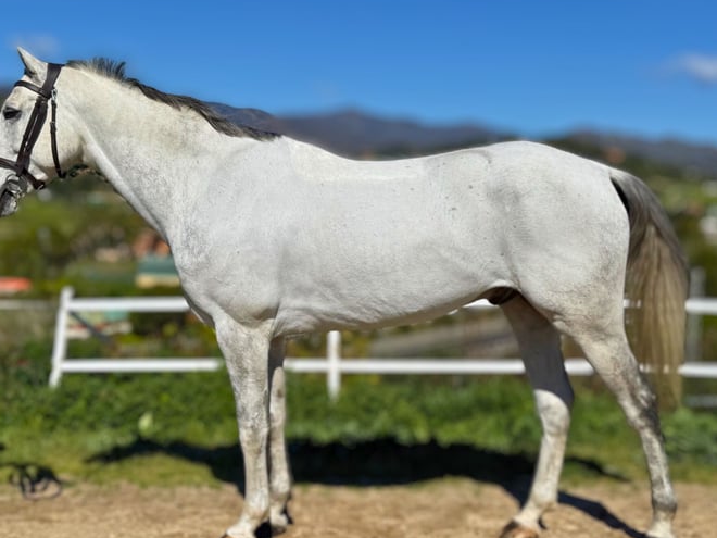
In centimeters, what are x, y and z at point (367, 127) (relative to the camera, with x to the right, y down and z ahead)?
(12, -185, 1010)

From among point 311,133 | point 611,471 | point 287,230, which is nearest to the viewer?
point 287,230

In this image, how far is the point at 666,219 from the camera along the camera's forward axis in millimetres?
4589

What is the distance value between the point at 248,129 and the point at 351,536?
8.26 feet

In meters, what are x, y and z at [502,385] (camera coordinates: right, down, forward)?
(1.49, 1.20, 7.95)

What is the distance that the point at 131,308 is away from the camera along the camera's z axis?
287 inches

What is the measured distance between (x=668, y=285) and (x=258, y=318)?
7.98 ft

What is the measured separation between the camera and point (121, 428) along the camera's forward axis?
22.2ft

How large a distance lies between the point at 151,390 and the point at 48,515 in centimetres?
215

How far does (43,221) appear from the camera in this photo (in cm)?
4326

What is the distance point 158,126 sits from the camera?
14.3 ft

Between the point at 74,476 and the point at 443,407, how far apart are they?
336 centimetres

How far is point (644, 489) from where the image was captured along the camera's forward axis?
574 cm

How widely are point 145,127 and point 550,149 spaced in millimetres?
2286

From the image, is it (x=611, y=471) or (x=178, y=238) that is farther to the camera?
(x=611, y=471)

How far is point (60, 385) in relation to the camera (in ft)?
22.9

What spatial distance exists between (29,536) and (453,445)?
11.3 ft

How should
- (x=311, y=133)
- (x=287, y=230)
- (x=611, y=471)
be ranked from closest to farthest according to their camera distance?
(x=287, y=230), (x=311, y=133), (x=611, y=471)

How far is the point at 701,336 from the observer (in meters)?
15.6

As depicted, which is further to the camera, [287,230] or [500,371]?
[500,371]

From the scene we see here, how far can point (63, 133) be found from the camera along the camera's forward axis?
4.31 metres

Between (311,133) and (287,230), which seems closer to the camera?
(287,230)

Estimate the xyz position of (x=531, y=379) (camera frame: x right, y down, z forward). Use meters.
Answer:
(1.10, 0.70, 4.88)
